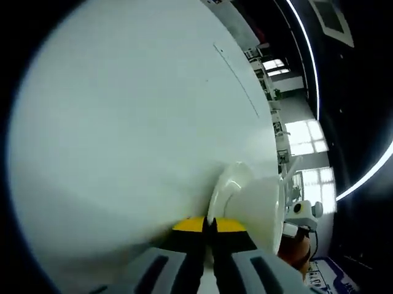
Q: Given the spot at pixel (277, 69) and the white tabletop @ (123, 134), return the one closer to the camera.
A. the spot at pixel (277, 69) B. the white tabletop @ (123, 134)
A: B. the white tabletop @ (123, 134)
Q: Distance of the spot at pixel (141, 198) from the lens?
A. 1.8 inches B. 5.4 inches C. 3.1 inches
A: C. 3.1 inches
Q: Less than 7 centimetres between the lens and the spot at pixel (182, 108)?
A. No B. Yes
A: A. No
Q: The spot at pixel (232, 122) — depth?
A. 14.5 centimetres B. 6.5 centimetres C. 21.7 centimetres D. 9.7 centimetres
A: C. 21.7 centimetres
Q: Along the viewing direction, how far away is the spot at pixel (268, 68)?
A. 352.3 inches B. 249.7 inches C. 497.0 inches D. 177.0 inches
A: D. 177.0 inches
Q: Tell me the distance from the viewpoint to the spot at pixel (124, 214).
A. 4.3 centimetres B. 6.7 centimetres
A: B. 6.7 centimetres
